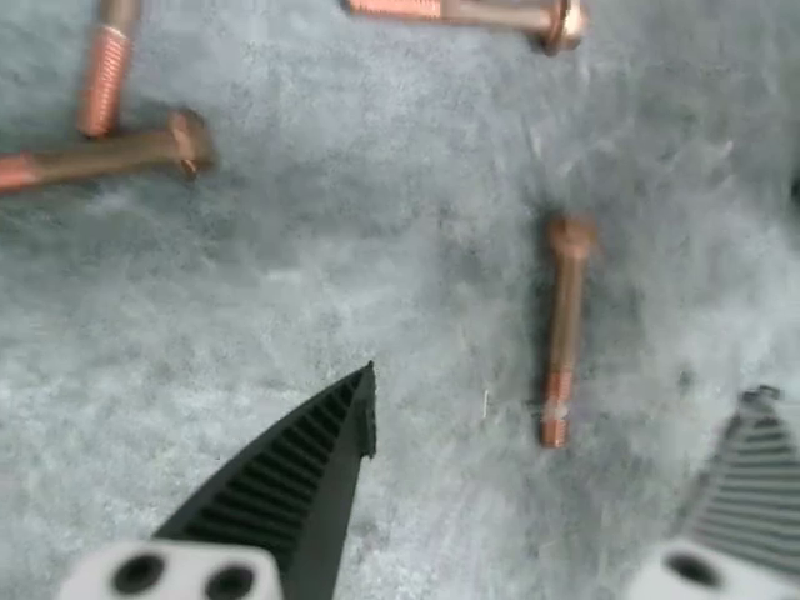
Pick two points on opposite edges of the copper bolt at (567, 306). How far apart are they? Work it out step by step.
Actual span ≈ 7.5 cm
Edge pixels: (562, 446), (571, 218)
Span in pixels = √((571 − 562)² + (446 − 218)²) = 228 px
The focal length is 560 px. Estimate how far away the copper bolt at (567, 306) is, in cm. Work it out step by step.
Distance from the camera = focal length × actual span / span in pixels = 560 × 7.5 / 228 = 18.4 cm
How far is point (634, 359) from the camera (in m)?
0.20
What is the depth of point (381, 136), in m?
0.18
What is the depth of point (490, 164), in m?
0.18
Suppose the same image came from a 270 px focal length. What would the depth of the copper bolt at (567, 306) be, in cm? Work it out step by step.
Distance from the camera = focal length × actual span / span in pixels = 270 × 7.5 / 228 = 8.9 cm
